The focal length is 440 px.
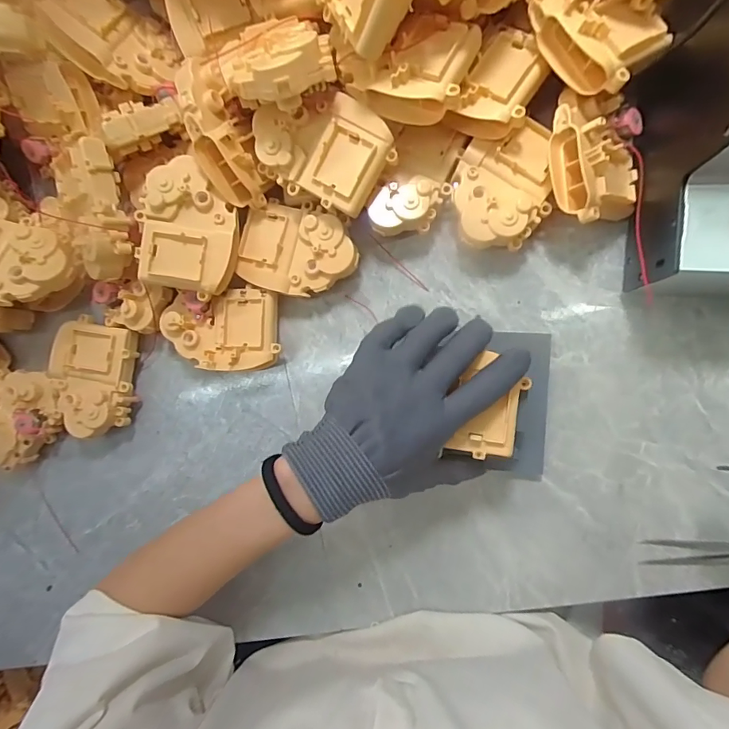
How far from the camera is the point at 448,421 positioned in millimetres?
272

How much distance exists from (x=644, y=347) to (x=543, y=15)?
0.767 feet

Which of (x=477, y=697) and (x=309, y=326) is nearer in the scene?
(x=477, y=697)

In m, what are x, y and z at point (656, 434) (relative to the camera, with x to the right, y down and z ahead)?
(0.220, 0.052, 0.335)

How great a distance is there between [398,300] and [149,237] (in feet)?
0.651

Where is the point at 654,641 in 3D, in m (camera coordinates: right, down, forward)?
(0.368, 0.351, 0.565)

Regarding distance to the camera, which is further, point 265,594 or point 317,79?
point 265,594

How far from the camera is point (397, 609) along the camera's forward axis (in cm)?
36.9

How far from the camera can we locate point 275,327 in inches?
14.67

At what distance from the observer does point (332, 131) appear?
309 mm

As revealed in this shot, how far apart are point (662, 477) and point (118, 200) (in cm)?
46.7

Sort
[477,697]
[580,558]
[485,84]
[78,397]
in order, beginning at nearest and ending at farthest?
[477,697] < [485,84] < [580,558] < [78,397]

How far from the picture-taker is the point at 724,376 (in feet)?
1.075

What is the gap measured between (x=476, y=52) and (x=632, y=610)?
2.159ft

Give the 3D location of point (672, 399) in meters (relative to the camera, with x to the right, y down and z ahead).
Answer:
(0.231, 0.026, 0.334)

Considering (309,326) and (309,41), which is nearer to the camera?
(309,41)

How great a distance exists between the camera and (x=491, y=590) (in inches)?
14.06

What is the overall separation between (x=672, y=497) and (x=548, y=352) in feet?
0.461

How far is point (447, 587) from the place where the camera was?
0.362 m

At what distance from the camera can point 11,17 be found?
0.326 meters

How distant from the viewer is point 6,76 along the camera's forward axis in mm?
362

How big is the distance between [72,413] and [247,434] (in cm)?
14.8

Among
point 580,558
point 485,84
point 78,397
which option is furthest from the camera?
point 78,397
